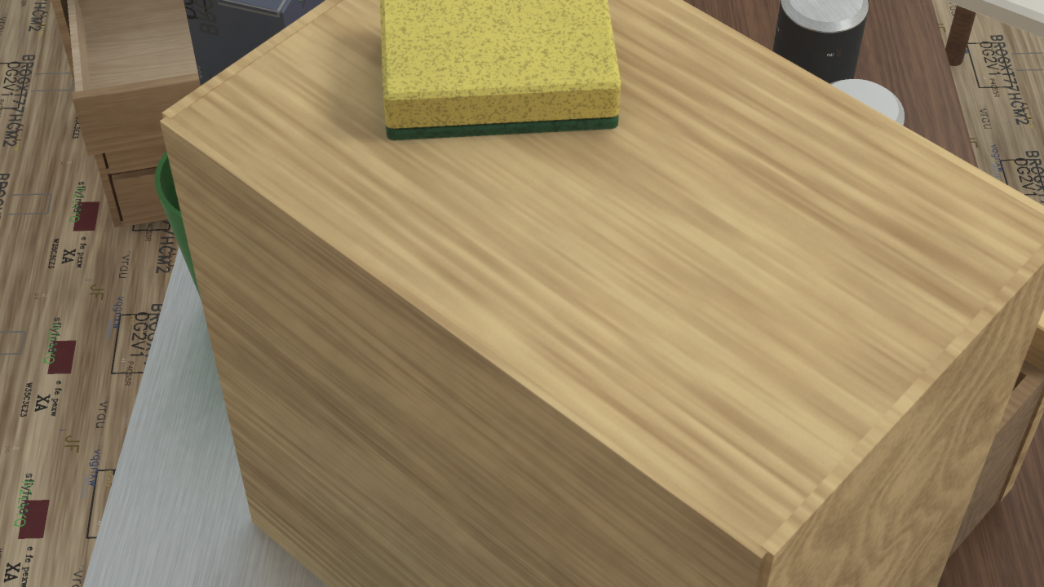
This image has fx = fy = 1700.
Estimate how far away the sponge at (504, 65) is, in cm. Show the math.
Real size ≈ 9.5 cm
Edge pixels: (383, 70), (617, 62)
Apparent size = √((617 - 383)² + (70 - 62)²) = 234 px
Depth = focal length × real size / apparent size = 1700 × 9.5 / 234 = 69.0 cm
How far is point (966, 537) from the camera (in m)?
0.947
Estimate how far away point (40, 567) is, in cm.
188.3
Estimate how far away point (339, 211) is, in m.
0.675
